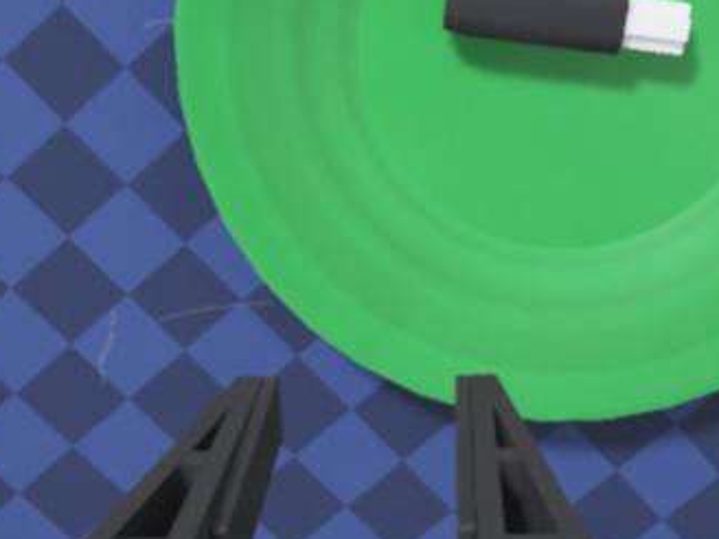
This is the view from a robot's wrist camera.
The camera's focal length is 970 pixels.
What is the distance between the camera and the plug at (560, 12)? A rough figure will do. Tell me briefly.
0.21 m or so.
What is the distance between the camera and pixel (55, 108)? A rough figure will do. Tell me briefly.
0.25 m or so.
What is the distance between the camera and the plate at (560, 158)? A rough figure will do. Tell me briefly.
0.24 m or so.
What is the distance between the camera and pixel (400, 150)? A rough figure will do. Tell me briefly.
0.24 m or so.
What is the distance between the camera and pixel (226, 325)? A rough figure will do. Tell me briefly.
0.26 m or so.
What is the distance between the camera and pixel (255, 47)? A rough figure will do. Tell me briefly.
0.22 m or so.
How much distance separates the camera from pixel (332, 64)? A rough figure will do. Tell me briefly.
Around 0.23 m.
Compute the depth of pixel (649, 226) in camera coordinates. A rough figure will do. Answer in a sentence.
It's 0.24 m away.
